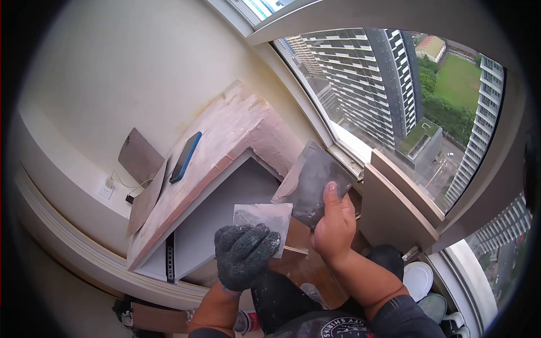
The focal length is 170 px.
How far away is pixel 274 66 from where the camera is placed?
623mm

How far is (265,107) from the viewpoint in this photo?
0.312 m

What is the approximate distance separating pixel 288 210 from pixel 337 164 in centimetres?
10.5

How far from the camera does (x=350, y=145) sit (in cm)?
147.1

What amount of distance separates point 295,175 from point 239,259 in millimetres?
159

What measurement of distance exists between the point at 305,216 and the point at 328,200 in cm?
5.6

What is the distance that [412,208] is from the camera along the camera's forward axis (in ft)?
1.099

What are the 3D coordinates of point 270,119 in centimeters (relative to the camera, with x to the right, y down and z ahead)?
(-0.6, -9.6, 31.3)

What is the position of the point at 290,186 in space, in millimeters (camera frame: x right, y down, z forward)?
(26, 25, 269)

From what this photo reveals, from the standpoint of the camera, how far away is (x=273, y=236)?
250mm

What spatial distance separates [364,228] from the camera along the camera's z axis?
0.723 meters

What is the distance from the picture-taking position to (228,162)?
31.8cm

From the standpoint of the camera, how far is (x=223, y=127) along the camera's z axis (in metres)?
0.395

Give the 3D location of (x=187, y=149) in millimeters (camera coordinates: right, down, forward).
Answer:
(-263, -65, 472)

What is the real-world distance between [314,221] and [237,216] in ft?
0.479

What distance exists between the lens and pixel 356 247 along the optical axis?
0.775 meters
